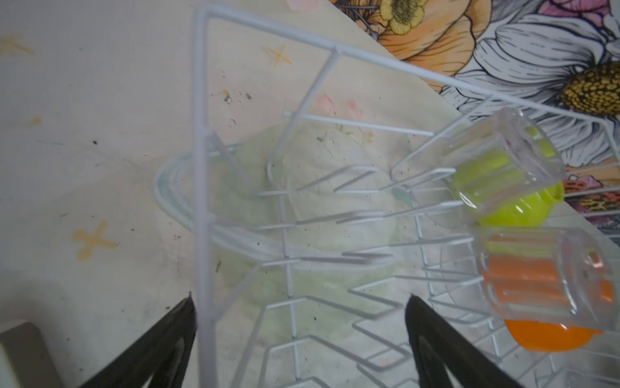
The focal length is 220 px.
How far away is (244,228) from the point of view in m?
0.179

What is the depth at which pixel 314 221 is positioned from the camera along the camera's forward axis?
205 millimetres

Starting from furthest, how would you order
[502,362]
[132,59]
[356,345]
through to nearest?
[502,362] > [356,345] > [132,59]

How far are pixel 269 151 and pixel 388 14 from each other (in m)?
0.256

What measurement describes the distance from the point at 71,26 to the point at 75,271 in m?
0.166

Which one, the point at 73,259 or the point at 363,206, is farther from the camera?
the point at 363,206

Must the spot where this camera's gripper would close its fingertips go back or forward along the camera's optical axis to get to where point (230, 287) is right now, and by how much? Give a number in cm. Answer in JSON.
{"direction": "forward", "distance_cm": 7.2}

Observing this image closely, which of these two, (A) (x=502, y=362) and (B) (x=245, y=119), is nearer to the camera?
(B) (x=245, y=119)

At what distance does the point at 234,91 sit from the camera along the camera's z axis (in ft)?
0.668

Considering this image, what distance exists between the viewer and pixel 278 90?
8.79 inches

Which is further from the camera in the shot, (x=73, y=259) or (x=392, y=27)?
(x=392, y=27)

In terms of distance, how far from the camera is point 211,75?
198mm

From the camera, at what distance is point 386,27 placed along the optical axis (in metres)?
0.309

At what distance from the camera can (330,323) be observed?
19.1 centimetres

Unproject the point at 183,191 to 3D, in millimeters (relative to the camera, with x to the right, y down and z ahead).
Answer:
(-91, 4, 168)

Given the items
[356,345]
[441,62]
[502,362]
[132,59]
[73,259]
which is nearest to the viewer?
[73,259]

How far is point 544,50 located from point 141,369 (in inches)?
18.02

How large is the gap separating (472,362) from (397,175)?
0.730ft

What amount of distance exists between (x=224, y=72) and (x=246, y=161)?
0.082m

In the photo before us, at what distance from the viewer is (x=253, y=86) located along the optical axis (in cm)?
21.3

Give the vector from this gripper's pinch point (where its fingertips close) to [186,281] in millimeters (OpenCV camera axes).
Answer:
(-82, 12, 62)

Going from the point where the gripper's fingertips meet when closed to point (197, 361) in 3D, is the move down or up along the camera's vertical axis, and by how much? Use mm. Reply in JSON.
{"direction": "down", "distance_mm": 60}

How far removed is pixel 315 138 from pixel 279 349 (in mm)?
179

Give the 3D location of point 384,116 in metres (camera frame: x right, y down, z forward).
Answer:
(0.105, -0.084, 0.279)

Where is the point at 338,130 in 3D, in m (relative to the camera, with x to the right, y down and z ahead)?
(0.041, -0.059, 0.244)

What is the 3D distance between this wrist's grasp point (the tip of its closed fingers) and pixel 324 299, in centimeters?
11.1

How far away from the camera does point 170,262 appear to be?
0.507 ft
